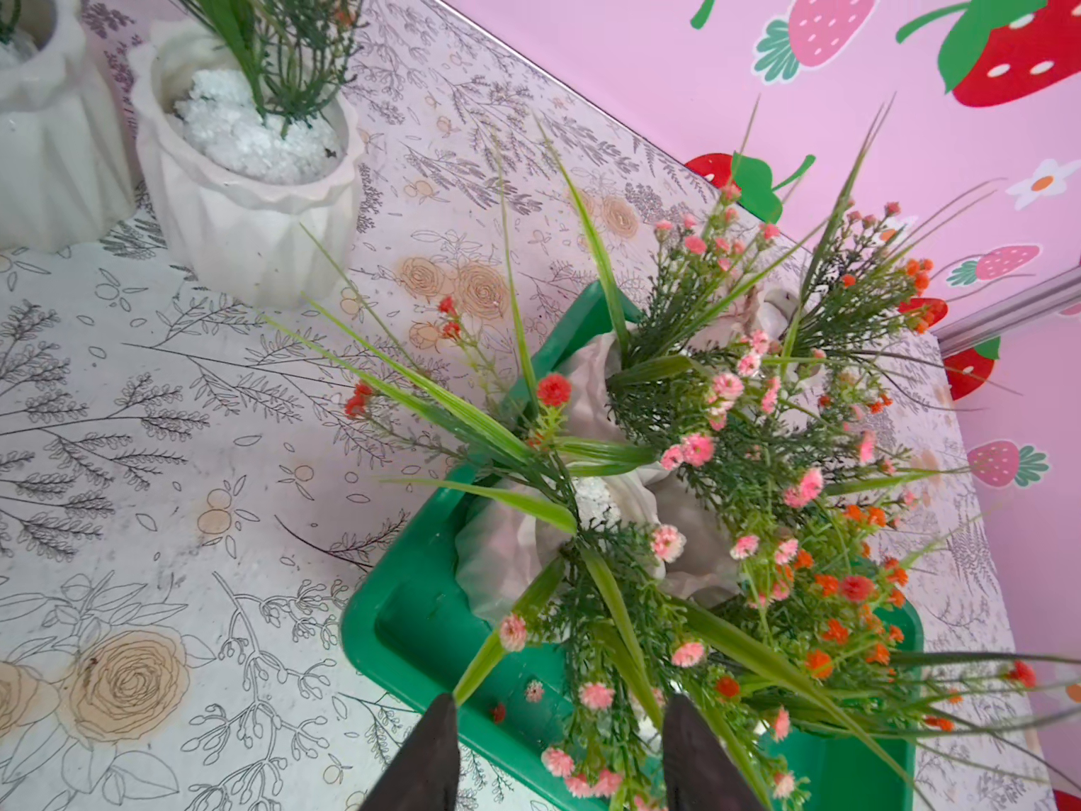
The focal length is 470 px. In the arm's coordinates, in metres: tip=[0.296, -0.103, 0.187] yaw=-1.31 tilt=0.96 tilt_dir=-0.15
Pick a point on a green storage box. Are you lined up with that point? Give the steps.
Green storage box: at (415, 636)
Where the gripper would land if lowered straight down: (467, 688)
Offset right in the image ~ 0.010 m (as if seen from straight overhead; perspective puts the point's pixel left of the landing spot)
Offset up in the image ~ 0.016 m
Image right, in the arm's axes = (cos(yaw), sin(yaw)) = (cos(-1.31), sin(-1.31)) = (0.258, -0.966)
Image up, in the arm's axes = (-sin(yaw), cos(yaw)) = (0.966, 0.258)
Move = offset right * image right + offset up * image up = 0.010 * (0.258, -0.966) + 0.016 * (0.966, 0.258) = (0.018, -0.006) m
Target = tip + move = (0.296, -0.103) + (0.018, -0.006) = (0.314, -0.109) m
Length of the move = sqrt(0.018**2 + (-0.006)**2) = 0.019 m
Lined up (within 0.02 m)? 0.019 < 0.02, so yes
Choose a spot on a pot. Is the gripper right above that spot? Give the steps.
Pot: at (236, 222)
Where the gripper would land if lowered straight down: (467, 688)
Offset right in the image ~ -0.096 m
Offset up in the image ~ 0.166 m
Image right, in the arm's axes = (cos(yaw), sin(yaw)) = (cos(-1.31), sin(-1.31)) = (0.258, -0.966)
Image up, in the arm's axes = (-sin(yaw), cos(yaw)) = (0.966, 0.258)
Move = offset right * image right + offset up * image up = -0.096 * (0.258, -0.966) + 0.166 * (0.966, 0.258) = (0.136, 0.136) m
Target = tip + move = (0.296, -0.103) + (0.136, 0.136) = (0.432, 0.033) m
Length of the move = sqrt(0.136**2 + 0.136**2) = 0.192 m
Lined up (within 0.02 m)? 0.192 >= 0.02, so no
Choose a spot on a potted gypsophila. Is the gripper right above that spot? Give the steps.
Potted gypsophila: at (249, 146)
Where the gripper would land if lowered straight down: (467, 688)
Offset right in the image ~ -0.100 m
Offset up in the image ~ 0.206 m
Image right, in the arm's axes = (cos(yaw), sin(yaw)) = (cos(-1.31), sin(-1.31)) = (0.258, -0.966)
Image up, in the arm's axes = (-sin(yaw), cos(yaw)) = (0.966, 0.258)
Move = offset right * image right + offset up * image up = -0.100 * (0.258, -0.966) + 0.206 * (0.966, 0.258) = (0.173, 0.150) m
Target = tip + move = (0.296, -0.103) + (0.173, 0.150) = (0.469, 0.047) m
Length of the move = sqrt(0.173**2 + 0.150**2) = 0.229 m
Lined up (within 0.02 m)? 0.229 >= 0.02, so no
